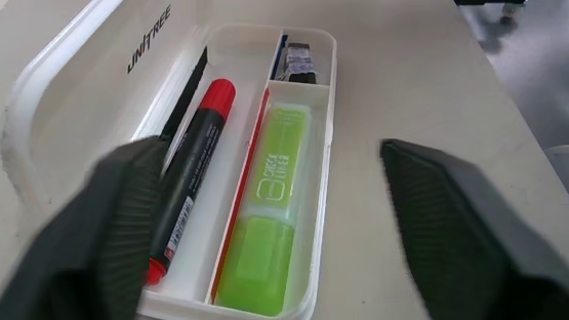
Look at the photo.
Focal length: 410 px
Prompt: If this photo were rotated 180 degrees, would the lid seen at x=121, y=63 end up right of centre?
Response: yes

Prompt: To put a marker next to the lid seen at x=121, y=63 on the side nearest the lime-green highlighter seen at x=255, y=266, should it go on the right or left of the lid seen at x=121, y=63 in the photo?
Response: right

